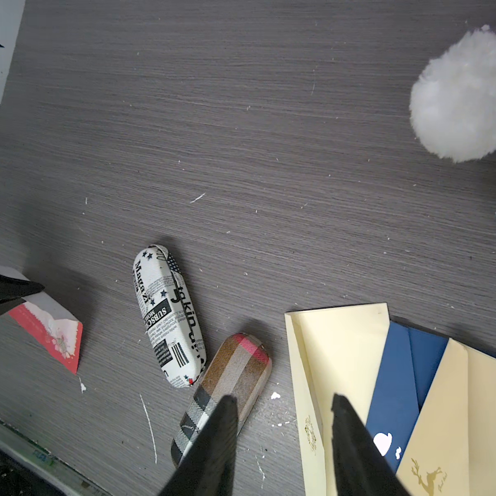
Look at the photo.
Prompt: If the robot turns its camera a little to the right, does the pale yellow envelope near 335,338 move toward the middle of the view?
Response: Yes

Prompt: Suppose an object were set at the exact midpoint of the blue envelope near 412,348 and the pale yellow envelope near 335,338. Would it show up left of the blue envelope near 412,348 in the image?
Response: Yes

Prompt: If this photo were printed on thin paper and viewed from the front, which side would the blue envelope near 412,348 be on, right or left?
Response: Right

